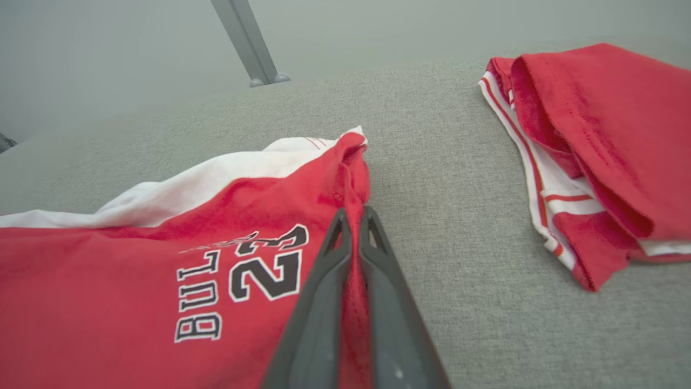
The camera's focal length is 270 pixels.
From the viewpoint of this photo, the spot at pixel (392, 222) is 0.17 m away.
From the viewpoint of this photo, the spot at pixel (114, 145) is 0.30 m away.
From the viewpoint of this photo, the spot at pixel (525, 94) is 0.18 m away.
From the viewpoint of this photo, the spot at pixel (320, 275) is 0.07 m away.
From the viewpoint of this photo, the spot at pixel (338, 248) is 0.08 m away.
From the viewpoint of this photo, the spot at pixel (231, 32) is 0.56 m away.
